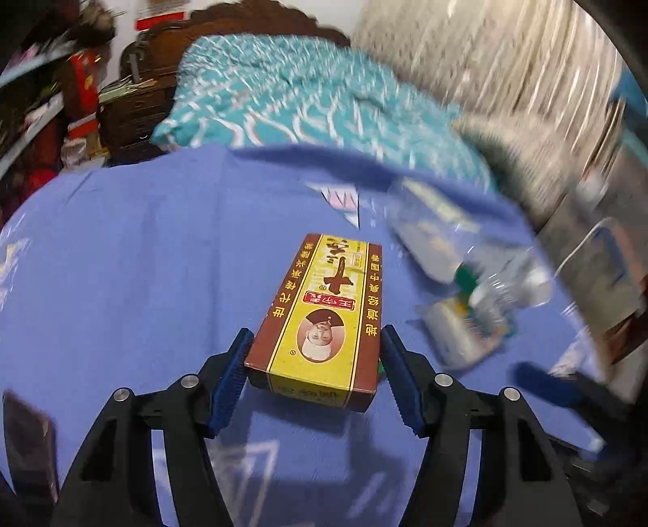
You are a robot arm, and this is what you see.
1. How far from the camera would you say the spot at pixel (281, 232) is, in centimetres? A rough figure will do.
24 cm.
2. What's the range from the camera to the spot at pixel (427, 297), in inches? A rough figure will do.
9 in.
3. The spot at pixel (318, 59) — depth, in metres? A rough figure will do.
1.21 m.
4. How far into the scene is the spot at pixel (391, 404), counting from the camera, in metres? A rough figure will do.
0.16 m.
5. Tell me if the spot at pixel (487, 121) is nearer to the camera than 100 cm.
Yes.
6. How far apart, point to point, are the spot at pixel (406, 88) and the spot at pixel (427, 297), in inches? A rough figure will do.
63 in.
